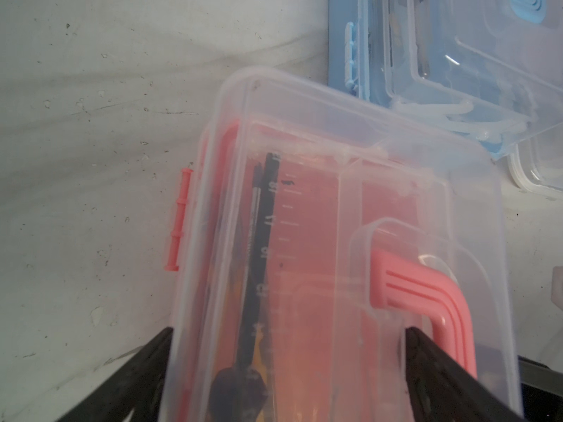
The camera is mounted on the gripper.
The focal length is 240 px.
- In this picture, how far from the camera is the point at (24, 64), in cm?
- 17.2 cm.
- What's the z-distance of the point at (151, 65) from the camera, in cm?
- 19.5 cm.
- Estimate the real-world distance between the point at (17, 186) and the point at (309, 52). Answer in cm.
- 25.4 cm.
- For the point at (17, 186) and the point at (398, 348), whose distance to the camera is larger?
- The point at (17, 186).
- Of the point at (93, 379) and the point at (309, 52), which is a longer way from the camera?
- The point at (309, 52).
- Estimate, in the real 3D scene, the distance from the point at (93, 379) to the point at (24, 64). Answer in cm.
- 20.4 cm.
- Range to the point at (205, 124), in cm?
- 19.9 cm.
